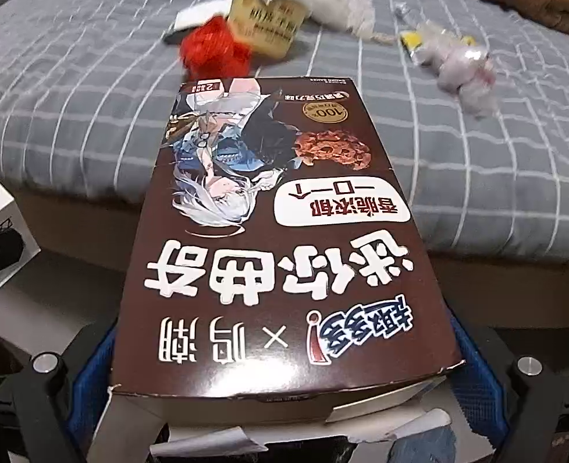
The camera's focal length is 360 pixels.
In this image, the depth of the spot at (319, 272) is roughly 97mm.
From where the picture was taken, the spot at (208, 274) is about 95mm away.
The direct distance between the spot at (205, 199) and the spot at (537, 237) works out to 282mm.
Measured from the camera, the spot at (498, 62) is 372mm away.
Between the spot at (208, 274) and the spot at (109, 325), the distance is 32mm.
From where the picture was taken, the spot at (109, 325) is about 89mm away.
